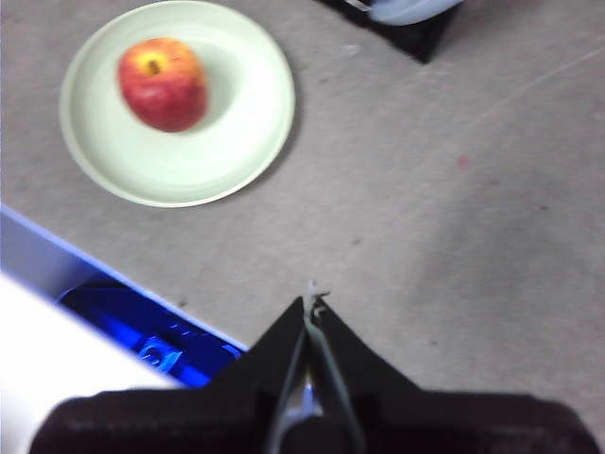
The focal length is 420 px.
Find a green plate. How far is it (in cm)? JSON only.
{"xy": [149, 165], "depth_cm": 38.3}
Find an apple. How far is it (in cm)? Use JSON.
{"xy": [161, 73], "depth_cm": 33.6}
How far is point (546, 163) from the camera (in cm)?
42.3
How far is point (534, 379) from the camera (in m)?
0.379
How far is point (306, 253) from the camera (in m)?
0.386
